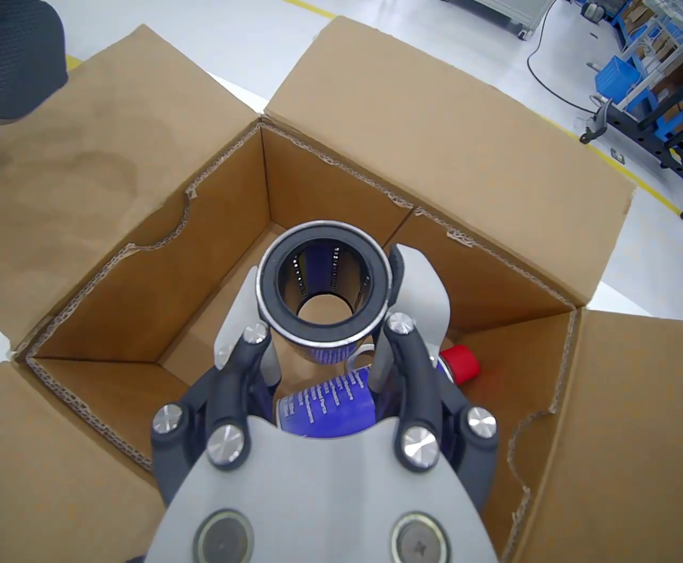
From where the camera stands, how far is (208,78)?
0.673ft

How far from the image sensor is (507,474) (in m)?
0.16

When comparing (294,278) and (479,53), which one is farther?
(479,53)

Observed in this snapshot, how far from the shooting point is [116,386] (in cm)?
17.2

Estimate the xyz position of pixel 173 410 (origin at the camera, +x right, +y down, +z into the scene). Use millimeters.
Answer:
(-44, 39, 70)

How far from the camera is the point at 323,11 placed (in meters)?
1.87

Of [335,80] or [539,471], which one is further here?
[335,80]

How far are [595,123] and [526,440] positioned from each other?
109.59 inches

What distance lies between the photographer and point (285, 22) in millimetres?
1746

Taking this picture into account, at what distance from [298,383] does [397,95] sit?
0.30 meters

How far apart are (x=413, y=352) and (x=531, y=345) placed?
0.659 feet

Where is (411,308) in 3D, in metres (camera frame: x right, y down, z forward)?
(0.028, 0.013, 0.090)

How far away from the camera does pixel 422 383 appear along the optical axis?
0.235 feet

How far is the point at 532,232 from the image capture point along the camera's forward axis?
19.3cm

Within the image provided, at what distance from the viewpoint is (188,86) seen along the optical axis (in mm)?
198

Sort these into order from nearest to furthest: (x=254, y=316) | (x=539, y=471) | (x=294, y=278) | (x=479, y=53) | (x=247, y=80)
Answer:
(x=254, y=316)
(x=294, y=278)
(x=539, y=471)
(x=247, y=80)
(x=479, y=53)

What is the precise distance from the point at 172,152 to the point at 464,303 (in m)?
0.30

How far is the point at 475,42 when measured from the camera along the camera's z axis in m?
2.02

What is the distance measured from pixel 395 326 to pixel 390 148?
0.558 ft

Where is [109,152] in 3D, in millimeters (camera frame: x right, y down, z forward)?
(-154, -84, 169)

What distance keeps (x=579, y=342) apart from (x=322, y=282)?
0.667 feet

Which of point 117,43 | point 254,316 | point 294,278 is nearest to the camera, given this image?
point 254,316

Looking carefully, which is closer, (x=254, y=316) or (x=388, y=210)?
(x=254, y=316)
